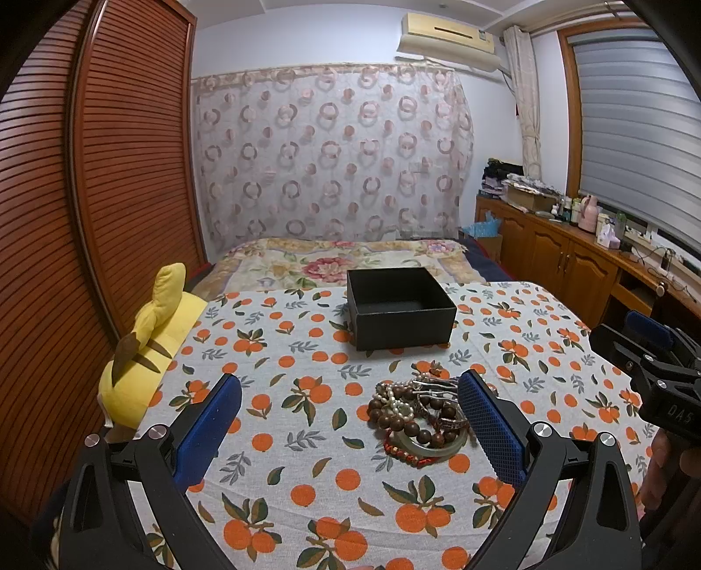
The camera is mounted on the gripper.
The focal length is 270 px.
Question: Say the depth of point (236, 231).
Answer: 2.12 meters.

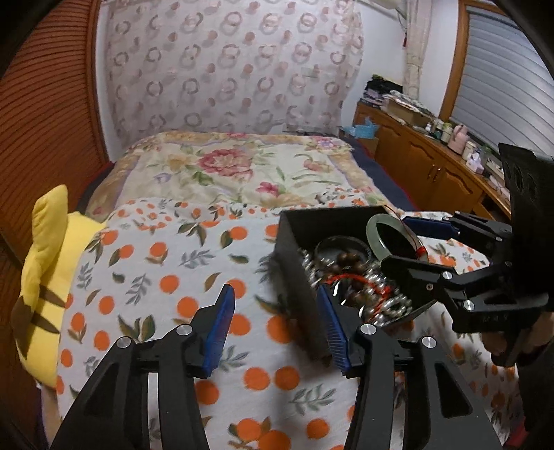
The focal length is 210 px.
Question: Say the depth of point (337, 323).
Answer: 0.09 meters.

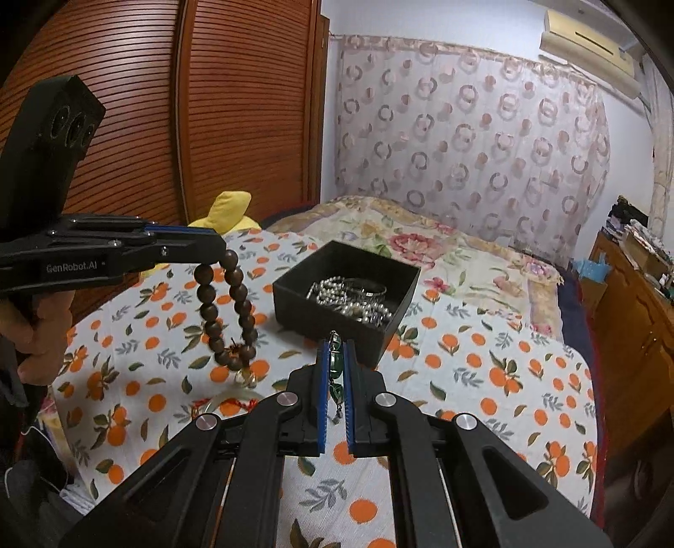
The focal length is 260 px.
Question: Say the depth of point (370, 416).
Answer: 0.07 meters.

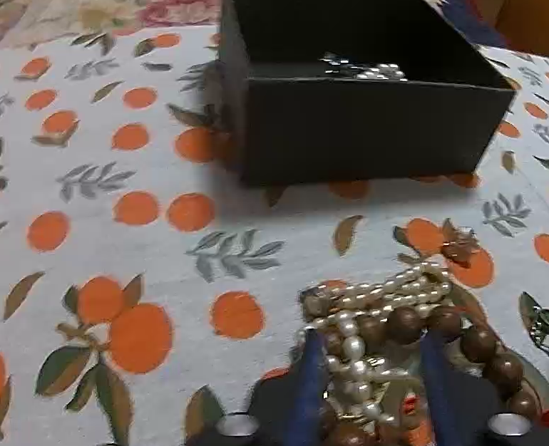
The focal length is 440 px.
Question: Say the depth of point (214, 369).
Answer: 0.14 meters.

